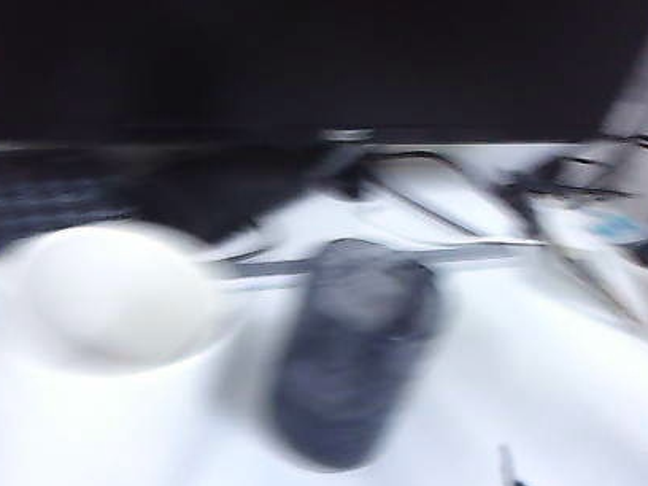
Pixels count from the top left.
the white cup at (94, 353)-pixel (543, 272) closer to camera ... The white cup at (94, 353)
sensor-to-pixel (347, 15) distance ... 17.3 inches
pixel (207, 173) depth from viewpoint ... 20.1 inches
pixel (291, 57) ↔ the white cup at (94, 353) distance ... 8.7 inches
